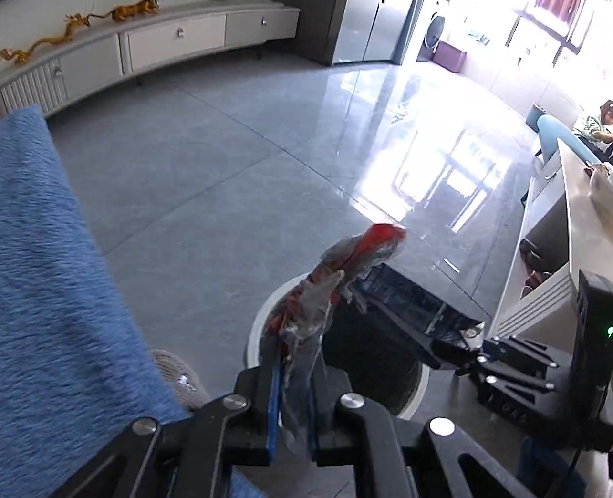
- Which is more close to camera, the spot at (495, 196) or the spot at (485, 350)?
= spot at (485, 350)
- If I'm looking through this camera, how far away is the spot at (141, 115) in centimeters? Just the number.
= 102.7
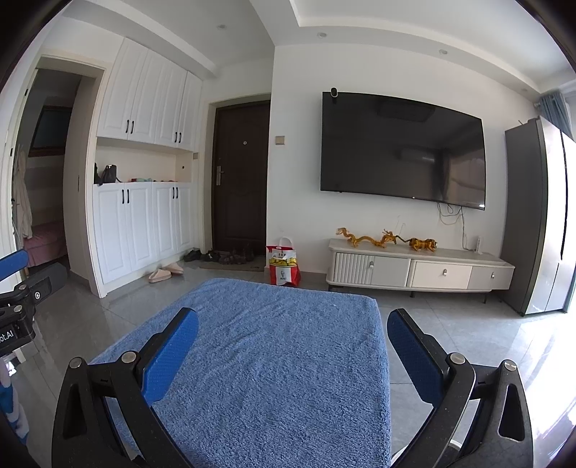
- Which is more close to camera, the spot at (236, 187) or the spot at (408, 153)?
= spot at (408, 153)
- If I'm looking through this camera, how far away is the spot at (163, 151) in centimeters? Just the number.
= 211.6
